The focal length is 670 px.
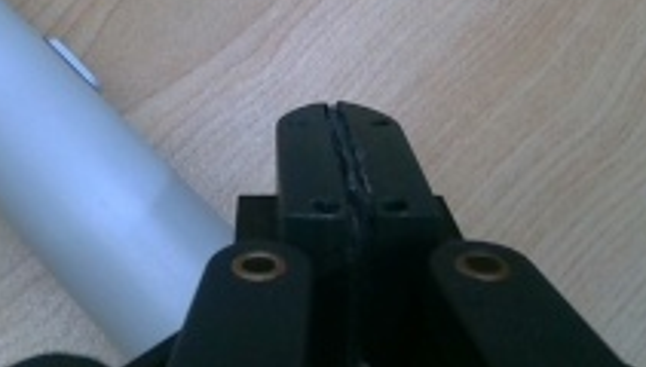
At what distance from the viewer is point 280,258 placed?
0.240 ft

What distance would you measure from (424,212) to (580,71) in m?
0.080

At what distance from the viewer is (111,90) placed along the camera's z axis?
12.4cm

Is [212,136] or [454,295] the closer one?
[454,295]

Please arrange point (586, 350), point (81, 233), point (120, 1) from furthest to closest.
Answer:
1. point (120, 1)
2. point (81, 233)
3. point (586, 350)

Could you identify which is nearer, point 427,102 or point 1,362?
point 1,362

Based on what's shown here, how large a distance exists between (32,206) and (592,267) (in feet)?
0.324

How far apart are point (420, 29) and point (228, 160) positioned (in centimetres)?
4.9

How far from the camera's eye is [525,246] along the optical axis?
128 millimetres

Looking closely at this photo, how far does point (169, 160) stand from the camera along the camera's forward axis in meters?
0.122

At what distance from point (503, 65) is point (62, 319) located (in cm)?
9.8

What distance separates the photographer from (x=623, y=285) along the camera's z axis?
12.9cm

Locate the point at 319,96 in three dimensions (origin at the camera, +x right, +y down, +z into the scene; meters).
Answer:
(-0.001, -0.017, 0.130)

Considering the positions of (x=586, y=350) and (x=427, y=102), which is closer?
(x=586, y=350)

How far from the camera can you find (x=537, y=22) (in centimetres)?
14.3

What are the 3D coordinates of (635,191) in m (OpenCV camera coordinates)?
(0.060, 0.001, 0.135)

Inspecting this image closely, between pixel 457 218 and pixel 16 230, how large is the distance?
3.09 inches

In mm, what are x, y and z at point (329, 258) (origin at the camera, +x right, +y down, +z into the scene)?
(1, 9, 78)

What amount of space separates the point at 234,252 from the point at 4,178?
0.038m

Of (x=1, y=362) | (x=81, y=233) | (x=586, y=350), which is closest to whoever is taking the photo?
(x=586, y=350)

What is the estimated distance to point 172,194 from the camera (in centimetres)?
9.1

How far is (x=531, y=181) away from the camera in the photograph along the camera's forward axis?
0.132 metres

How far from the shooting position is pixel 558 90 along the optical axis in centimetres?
13.9
